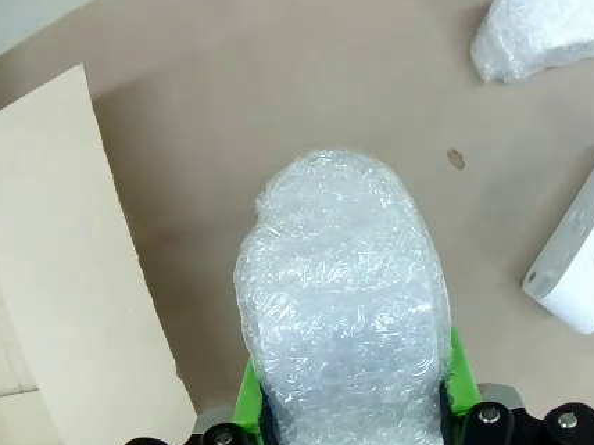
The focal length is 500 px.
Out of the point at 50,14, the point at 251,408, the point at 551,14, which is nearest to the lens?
the point at 251,408

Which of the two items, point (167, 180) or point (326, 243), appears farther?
point (167, 180)

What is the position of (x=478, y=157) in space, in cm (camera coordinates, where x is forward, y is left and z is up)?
(36.2, -13.7, 5.0)

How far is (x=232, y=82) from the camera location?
38.5cm

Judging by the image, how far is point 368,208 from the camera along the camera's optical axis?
0.408 ft

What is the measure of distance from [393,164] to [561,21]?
0.162 metres

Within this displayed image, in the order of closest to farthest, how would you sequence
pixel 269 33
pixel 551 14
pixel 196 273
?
pixel 551 14 < pixel 269 33 < pixel 196 273

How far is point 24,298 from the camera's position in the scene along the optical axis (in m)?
0.310

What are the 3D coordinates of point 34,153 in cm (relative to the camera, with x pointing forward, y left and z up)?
(29.7, 17.3, 4.5)

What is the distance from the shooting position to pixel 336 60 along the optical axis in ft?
1.218

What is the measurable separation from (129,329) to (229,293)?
0.381 ft

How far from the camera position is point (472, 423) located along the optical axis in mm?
100

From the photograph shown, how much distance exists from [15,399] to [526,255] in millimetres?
499

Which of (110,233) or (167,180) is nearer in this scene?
(110,233)

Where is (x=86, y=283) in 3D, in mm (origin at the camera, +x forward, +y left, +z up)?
(298, 133, -38)

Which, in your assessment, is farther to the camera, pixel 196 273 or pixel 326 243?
pixel 196 273

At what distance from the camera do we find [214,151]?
391 mm

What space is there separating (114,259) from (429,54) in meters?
0.269

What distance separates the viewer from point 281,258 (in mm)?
123

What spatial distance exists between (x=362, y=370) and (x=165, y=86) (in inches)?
13.14

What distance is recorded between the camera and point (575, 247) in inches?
11.70

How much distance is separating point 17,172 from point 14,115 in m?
0.039

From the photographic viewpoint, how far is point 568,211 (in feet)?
1.137
